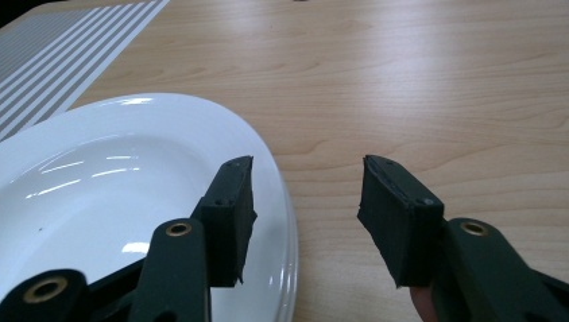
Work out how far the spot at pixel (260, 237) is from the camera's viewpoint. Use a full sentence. The range from the camera to the spot at pixel (260, 237) is 108 mm.
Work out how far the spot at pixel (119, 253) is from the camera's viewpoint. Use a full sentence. The range from the camera to the spot at pixel (119, 253) is 152 mm.
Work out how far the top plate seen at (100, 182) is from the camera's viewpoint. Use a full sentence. The range from the camera to the top plate seen at (100, 182) is 176 mm.
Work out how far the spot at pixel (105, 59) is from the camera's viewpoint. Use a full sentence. The range from the camera to the spot at pixel (105, 59) is 352 mm.
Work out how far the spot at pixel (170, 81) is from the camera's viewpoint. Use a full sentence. The range from the camera to the spot at pixel (170, 81) is 292 mm.
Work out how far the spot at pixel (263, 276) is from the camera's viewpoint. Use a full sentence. The range from the camera to the spot at pixel (263, 276) is 107 mm.
